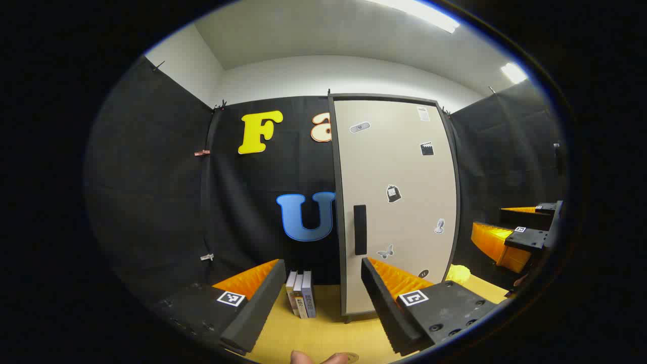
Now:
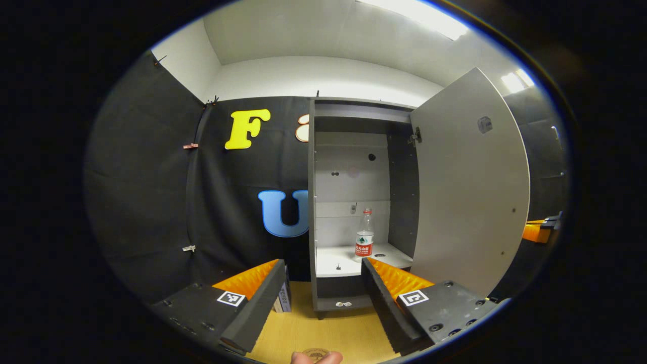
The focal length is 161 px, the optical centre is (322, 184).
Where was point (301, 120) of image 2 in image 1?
[315, 120]
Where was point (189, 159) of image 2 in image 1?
[201, 166]
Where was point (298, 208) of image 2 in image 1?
[319, 211]
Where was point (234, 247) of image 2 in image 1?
[255, 254]
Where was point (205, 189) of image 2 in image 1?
[220, 196]
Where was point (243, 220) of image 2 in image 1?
[263, 226]
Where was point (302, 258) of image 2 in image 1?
[329, 261]
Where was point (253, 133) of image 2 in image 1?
[267, 136]
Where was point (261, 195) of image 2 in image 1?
[279, 199]
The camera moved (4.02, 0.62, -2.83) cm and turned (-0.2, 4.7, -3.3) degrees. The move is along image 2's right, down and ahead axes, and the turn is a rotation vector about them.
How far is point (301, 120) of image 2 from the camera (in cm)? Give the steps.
Match in image 1: (315, 120)
Lens distortion: too large to triangulate
Estimated depth ≈ 91.7 cm
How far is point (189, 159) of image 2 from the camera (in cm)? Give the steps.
Match in image 1: (201, 166)
Lens distortion: too large to triangulate
Estimated depth ≈ 71.6 cm
